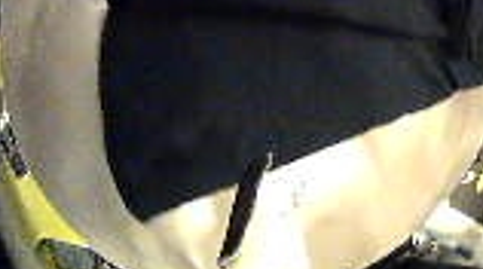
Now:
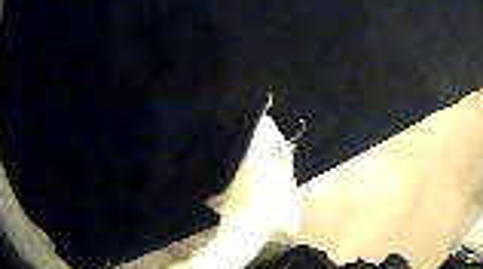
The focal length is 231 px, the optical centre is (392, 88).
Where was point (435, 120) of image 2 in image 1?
[385, 133]
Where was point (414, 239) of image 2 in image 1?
[374, 214]
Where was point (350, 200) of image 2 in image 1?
[329, 178]
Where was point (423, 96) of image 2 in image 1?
[375, 119]
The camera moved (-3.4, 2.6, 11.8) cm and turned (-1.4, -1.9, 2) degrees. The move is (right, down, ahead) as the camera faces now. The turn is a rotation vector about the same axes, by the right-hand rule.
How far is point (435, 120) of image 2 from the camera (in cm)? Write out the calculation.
Same point in image 1: (385, 133)
Lens distortion: small
Corrected for the turn = (385, 133) rotated by (1.4, 1.9, -2) degrees = (394, 127)
Disparity in x = 394 - 435 = -41 px
Pixels from centre = 394 - 392 = 2 px
Depth = (focal length * move right - pixels from centre * move ahead) / disparity = (231 * (-3.4) - 2 * 11.8) / (-41) = (-785.4 - 23.6) / (-41) = -809 / (-41) = 19.7 cm
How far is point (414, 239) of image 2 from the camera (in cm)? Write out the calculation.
Same point in image 1: (374, 214)
Lens distortion: too large to triangulate
Depth by eye ~ 22.3 cm
